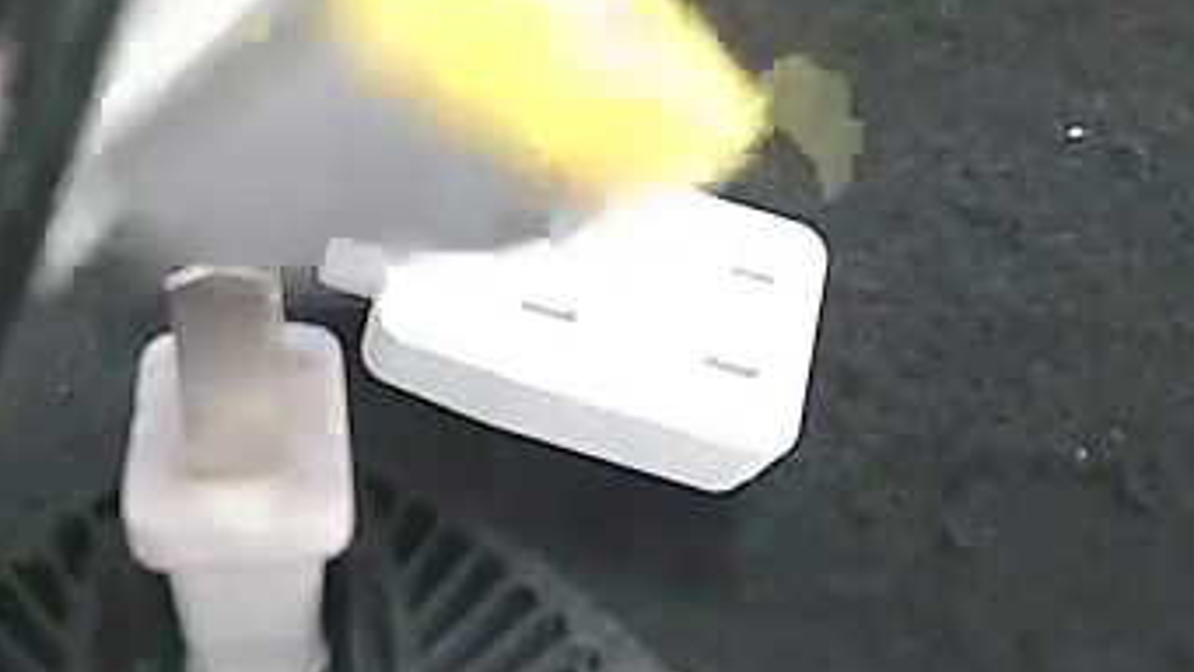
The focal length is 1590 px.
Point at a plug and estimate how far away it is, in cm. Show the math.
Location: (236, 498)
Opposite edges: (131, 556), (337, 556)
Apparent span = 337 - 131 = 206 px
Real span: about 1.5 cm
Depth = focal length * real span / apparent span = 1590 * 1.5 / 206 = 11.6 cm
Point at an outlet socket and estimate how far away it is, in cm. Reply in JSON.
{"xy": [614, 341], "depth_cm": 17.3}
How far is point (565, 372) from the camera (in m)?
0.17
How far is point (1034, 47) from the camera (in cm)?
21.8
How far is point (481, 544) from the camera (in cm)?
11.7
